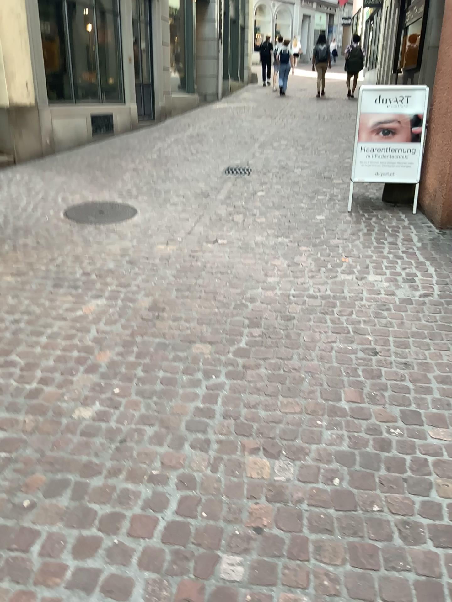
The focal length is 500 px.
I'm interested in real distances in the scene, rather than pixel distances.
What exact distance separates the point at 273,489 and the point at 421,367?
1152mm

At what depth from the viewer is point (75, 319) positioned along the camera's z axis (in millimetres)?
3150

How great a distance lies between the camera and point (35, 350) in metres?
2.83

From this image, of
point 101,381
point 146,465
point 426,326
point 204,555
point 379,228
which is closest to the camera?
point 204,555

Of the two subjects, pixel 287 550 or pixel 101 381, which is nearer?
pixel 287 550

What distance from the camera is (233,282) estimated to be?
3.64 meters

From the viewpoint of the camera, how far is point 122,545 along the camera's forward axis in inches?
67.1

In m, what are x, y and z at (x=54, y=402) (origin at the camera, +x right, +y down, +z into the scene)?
(-0.82, 0.52, 2.43)

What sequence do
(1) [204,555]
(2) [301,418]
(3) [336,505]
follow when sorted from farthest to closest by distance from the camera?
1. (2) [301,418]
2. (3) [336,505]
3. (1) [204,555]

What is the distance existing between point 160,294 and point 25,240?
1.68 metres

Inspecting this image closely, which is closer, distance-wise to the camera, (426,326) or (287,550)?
(287,550)

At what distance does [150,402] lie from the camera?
2420mm

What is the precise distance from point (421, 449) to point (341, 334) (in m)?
0.96

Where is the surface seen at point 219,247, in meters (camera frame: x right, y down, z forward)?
(-0.05, -0.41, 4.31)

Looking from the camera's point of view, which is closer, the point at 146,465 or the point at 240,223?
the point at 146,465

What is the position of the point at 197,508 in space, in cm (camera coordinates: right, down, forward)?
(-10, 78, 183)

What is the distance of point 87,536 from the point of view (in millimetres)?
1742

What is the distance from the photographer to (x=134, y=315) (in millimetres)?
3209

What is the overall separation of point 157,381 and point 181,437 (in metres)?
0.45

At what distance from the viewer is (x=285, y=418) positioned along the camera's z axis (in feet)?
7.50

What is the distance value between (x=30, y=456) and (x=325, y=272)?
2398mm

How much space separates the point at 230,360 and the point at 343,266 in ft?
4.97

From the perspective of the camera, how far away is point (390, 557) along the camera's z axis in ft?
5.37
